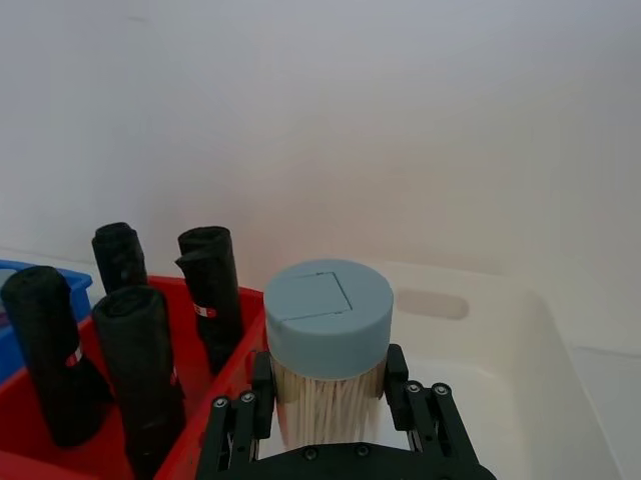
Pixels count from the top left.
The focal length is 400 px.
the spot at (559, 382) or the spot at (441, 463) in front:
The spot at (441, 463).
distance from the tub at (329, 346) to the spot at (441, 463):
0.04 m.
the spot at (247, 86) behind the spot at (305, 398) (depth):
0.31 m.
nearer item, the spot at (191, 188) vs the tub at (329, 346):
The tub at (329, 346).
